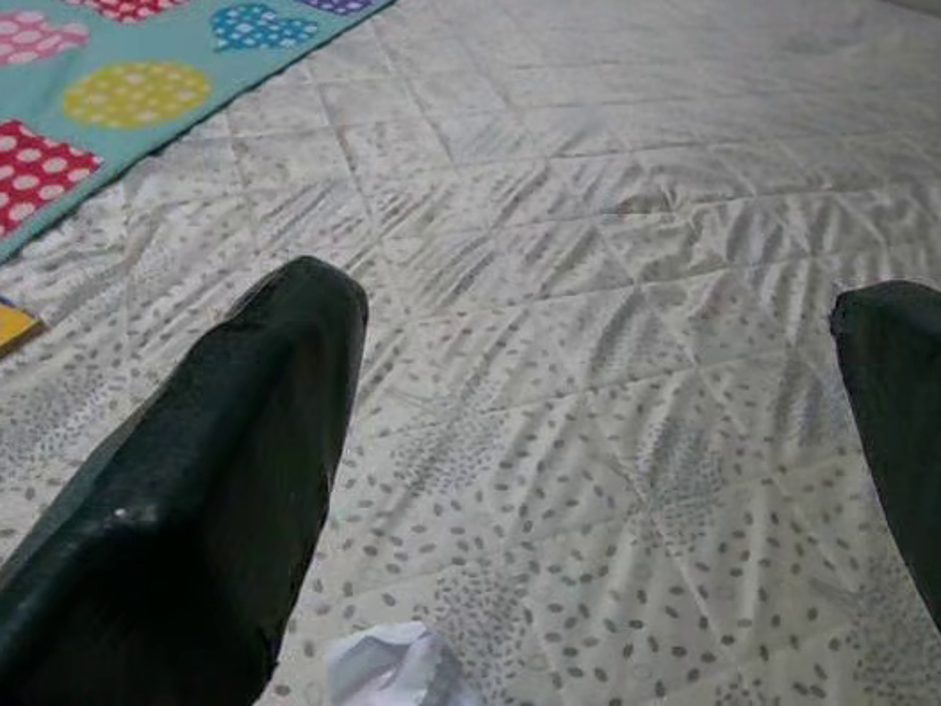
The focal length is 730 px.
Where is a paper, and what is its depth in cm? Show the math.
Location: (389, 669)
Edges: (327, 663), (458, 663)
Apparent size = 458 − 327 = 131 px
Physical size ≈ 6.7 cm
Distance from the camera = focal length × physical size / apparent size = 730 × 6.7 / 131 = 37.3 cm
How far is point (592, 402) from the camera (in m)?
0.536
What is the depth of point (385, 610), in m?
0.408
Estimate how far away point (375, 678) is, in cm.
35.6
